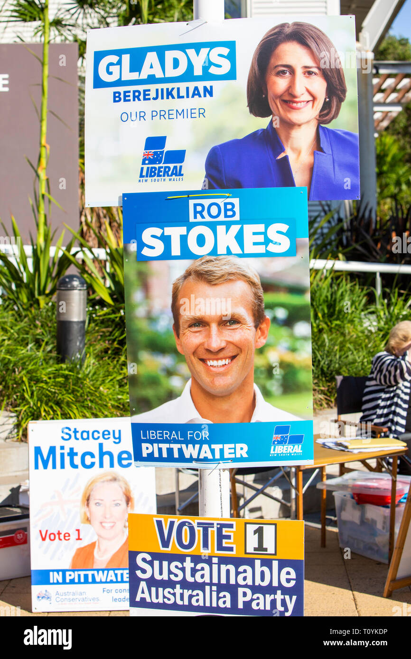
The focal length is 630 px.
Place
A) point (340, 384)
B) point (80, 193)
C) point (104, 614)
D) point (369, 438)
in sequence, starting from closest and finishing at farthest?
point (104, 614) → point (369, 438) → point (340, 384) → point (80, 193)

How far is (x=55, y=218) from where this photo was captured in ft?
26.0

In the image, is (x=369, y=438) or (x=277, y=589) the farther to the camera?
(x=369, y=438)

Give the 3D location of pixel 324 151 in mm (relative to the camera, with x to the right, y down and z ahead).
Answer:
(475, -715, 2521)

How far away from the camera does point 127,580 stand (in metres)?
3.69

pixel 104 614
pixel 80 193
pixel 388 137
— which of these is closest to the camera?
pixel 104 614

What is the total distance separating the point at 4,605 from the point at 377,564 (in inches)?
98.0

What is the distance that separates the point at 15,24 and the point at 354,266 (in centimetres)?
796

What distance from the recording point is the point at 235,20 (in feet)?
8.30

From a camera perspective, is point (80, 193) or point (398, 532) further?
point (80, 193)

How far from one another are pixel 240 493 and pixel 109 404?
130 centimetres

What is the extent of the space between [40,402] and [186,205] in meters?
3.20

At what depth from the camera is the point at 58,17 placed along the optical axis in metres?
9.09

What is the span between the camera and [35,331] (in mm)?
5902

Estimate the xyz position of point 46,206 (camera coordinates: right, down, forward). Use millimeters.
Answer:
(-1993, -1547, 7918)

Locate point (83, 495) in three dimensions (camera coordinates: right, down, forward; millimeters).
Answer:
(-718, 978, 3717)

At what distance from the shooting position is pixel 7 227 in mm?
7766

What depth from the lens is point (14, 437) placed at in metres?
5.10

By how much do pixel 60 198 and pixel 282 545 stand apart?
629cm

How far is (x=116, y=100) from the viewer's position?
2.58 m

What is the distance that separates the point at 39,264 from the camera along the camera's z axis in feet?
20.7

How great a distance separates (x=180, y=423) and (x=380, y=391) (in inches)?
128

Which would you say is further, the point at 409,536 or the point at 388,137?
the point at 388,137
